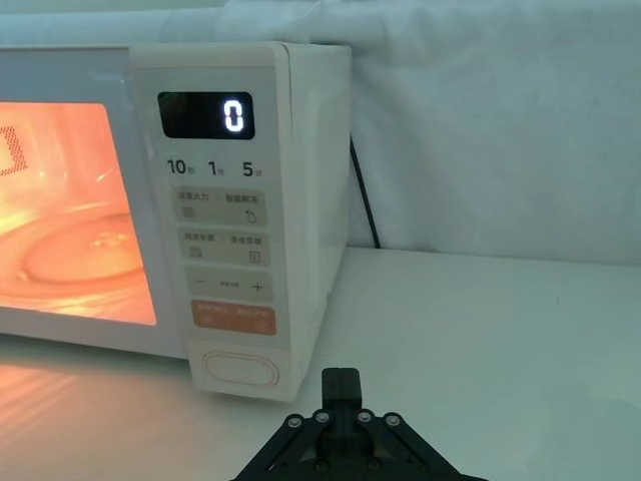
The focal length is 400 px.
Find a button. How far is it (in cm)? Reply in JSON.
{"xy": [227, 366], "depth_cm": 28.4}
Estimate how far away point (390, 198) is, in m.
0.52
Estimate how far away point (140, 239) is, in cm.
25.0
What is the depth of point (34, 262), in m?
0.41
